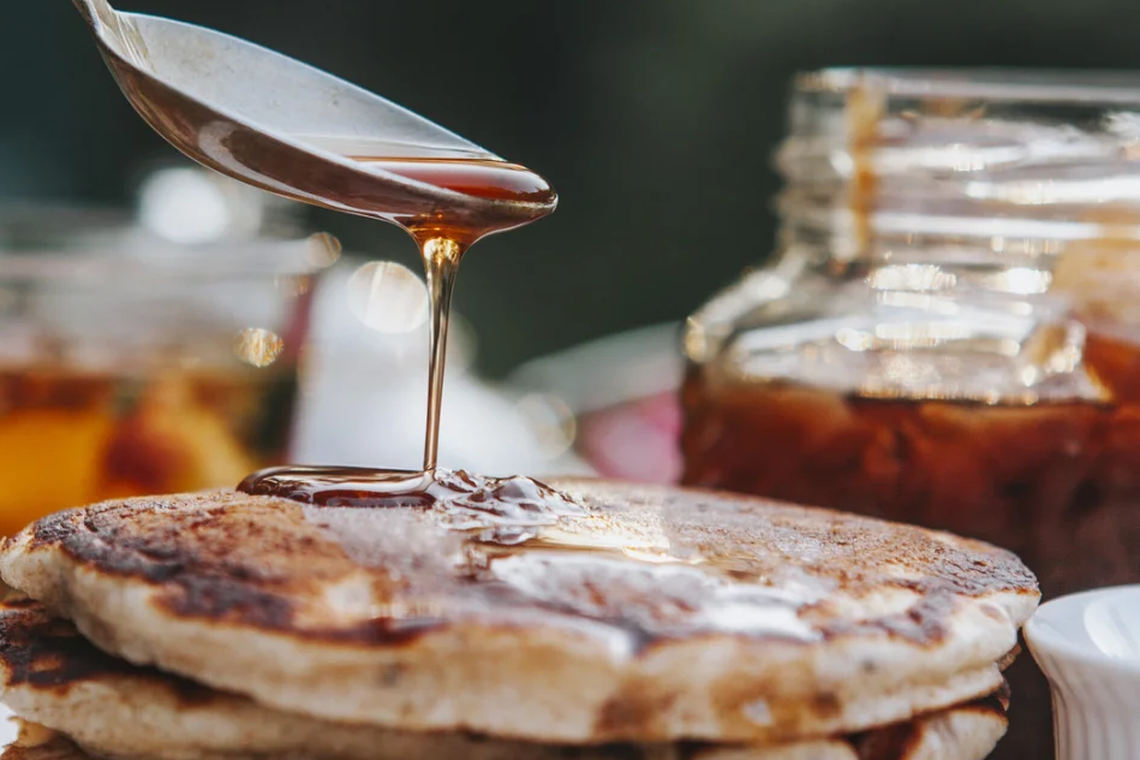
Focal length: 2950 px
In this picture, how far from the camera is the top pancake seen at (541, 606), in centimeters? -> Approx. 31.2 centimeters
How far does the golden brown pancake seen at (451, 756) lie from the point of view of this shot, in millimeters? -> Approx. 316 millimeters
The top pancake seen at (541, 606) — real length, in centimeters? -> Approx. 10.9 centimeters
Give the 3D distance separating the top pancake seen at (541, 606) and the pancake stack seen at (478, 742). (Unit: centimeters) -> Approx. 1.7 centimeters
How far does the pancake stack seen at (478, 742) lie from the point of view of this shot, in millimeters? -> Approx. 317 millimeters
